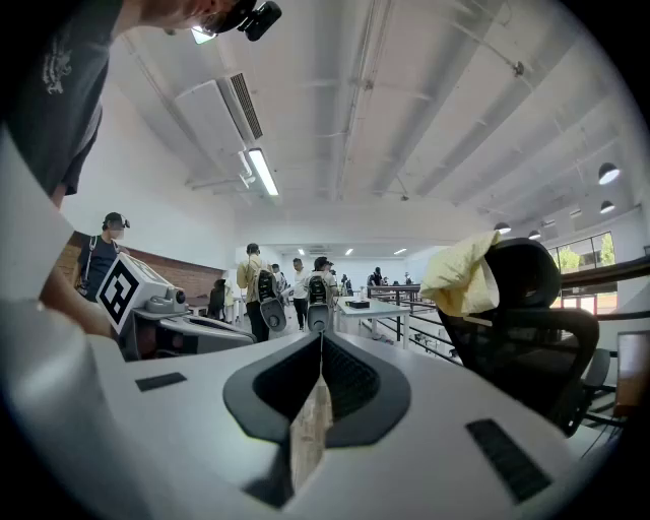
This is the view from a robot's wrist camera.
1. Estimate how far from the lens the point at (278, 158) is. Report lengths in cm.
about 270.8 centimeters
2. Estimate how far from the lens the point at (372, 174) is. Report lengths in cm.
about 334.4 centimeters
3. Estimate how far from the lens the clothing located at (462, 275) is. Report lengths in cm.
about 21.8 centimeters
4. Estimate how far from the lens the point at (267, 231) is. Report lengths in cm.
about 421.5 centimeters
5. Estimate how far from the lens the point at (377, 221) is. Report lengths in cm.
about 419.7 centimeters
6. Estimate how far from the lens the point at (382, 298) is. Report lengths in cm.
about 358.4 centimeters
